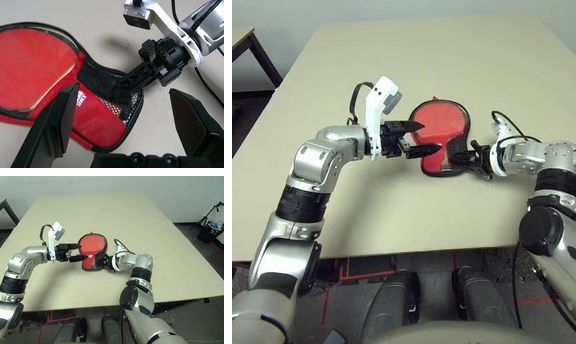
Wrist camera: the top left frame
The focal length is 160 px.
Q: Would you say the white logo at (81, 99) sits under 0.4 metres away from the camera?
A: yes
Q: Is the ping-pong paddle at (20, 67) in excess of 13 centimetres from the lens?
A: yes
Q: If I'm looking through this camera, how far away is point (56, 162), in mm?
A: Approximately 207 millimetres.
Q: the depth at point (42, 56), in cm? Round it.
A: Point (42, 56) sits about 28 centimetres away.
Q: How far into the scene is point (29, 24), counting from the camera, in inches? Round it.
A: About 12 inches.
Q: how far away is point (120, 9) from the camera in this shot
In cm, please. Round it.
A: Looks like 43 centimetres.
